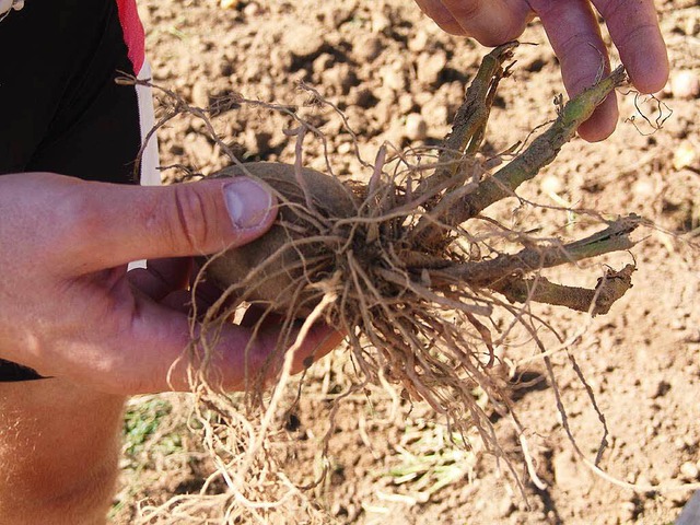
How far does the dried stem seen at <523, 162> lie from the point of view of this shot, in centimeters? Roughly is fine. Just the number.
38
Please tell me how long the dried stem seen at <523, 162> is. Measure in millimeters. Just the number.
82
